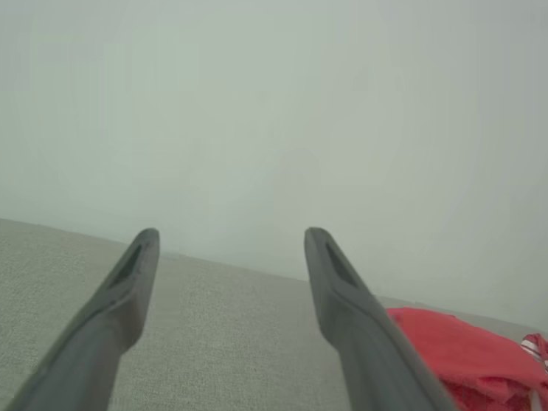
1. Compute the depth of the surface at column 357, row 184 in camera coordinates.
68.0 cm, roughly.
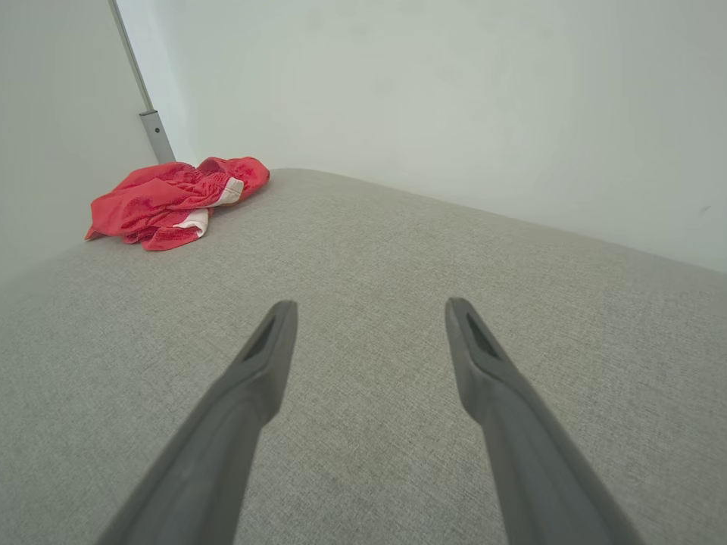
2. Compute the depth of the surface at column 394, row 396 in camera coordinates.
20.1 cm, roughly.
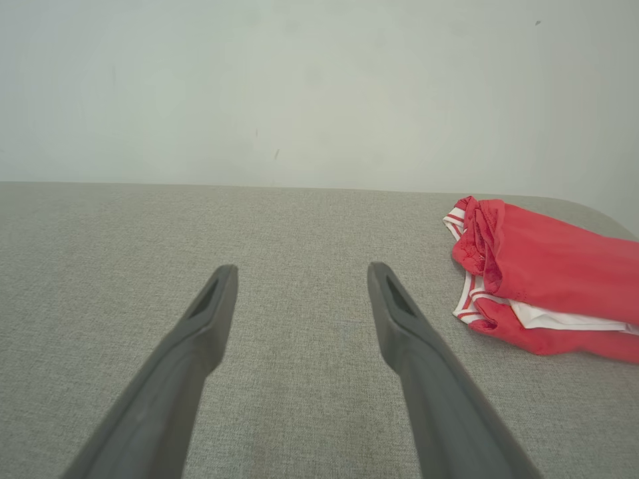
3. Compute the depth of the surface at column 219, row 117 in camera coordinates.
56.5 cm, roughly.
